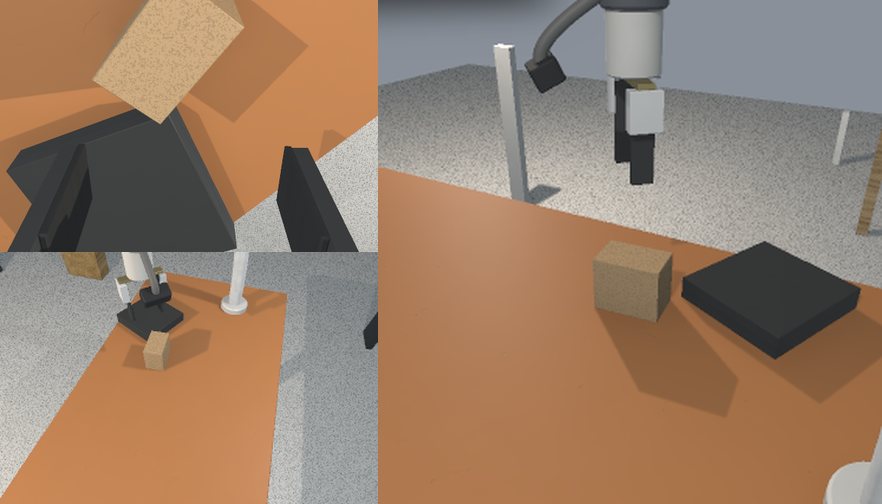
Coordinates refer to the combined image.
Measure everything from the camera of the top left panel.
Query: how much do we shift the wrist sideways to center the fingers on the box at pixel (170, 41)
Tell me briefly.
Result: Roughly 0.009 metres left for the box at pixel (170, 41).
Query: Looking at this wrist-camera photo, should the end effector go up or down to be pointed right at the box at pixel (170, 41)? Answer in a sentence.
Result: Go up.
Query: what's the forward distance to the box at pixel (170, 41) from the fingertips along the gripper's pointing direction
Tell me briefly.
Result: Approx. 0.100 metres.
